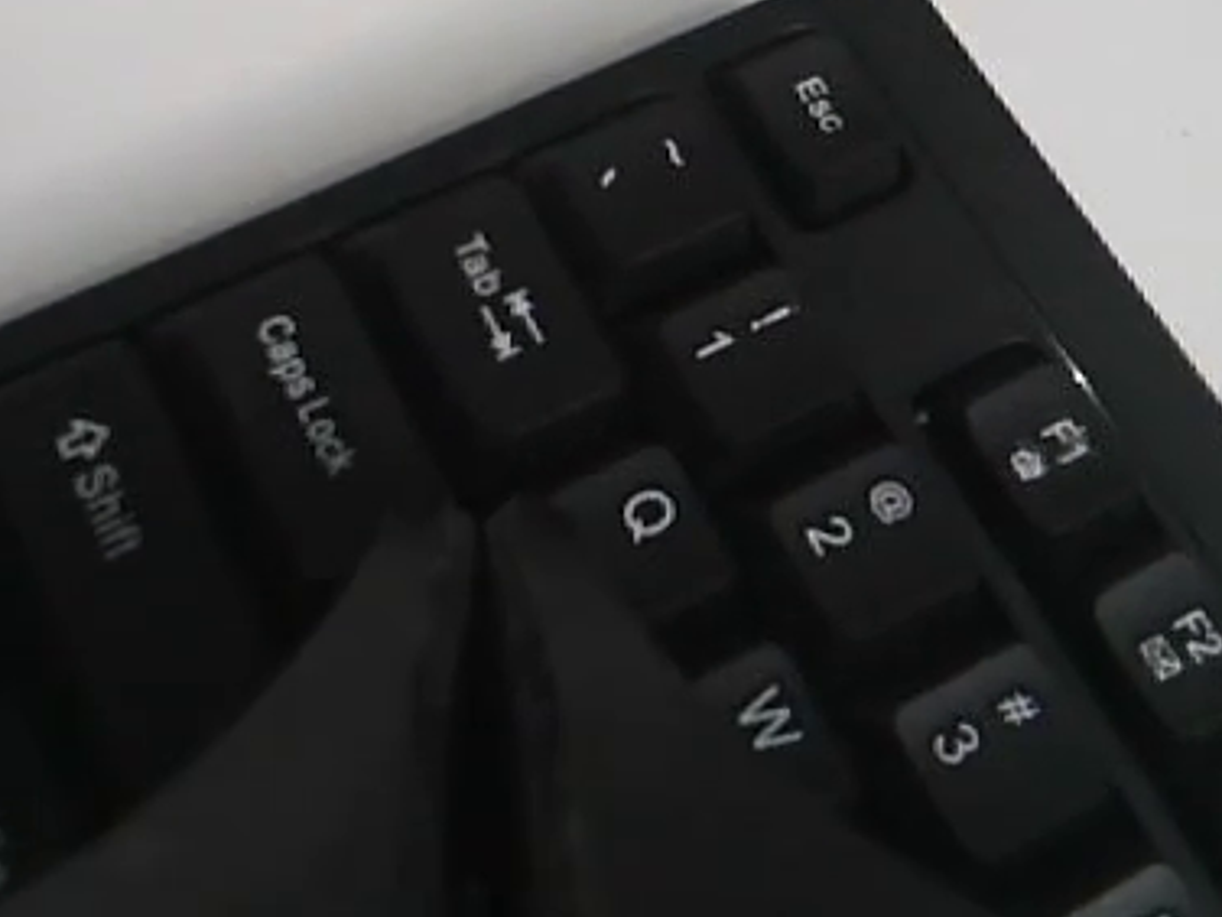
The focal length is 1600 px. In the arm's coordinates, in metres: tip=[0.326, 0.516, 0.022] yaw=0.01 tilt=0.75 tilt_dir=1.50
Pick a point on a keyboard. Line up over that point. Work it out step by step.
Keyboard: pixel (758, 300)
Spot straight below the gripper: (439, 742)
Gap right in the picture ~ 0.027 m
Gap up in the picture ~ 0.037 m
Picture right, in the arm's axes = (cos(yaw), sin(yaw)) = (cos(0.01), sin(0.01)) = (1.000, 0.010)
Picture up, in the arm's axes = (-sin(yaw), cos(yaw)) = (-0.010, 1.000)
Move = gap right * picture right + gap up * picture up = 0.027 * (1.000, 0.010) + 0.037 * (-0.010, 1.000) = (0.027, 0.037) m
Goal = tip + move = (0.326, 0.516) + (0.027, 0.037) = (0.353, 0.553) m
Length of the move = sqrt(0.027**2 + 0.037**2) = 0.046 m
Lined up to begin with (within 0.02 m)? 0.046 >= 0.02, so no
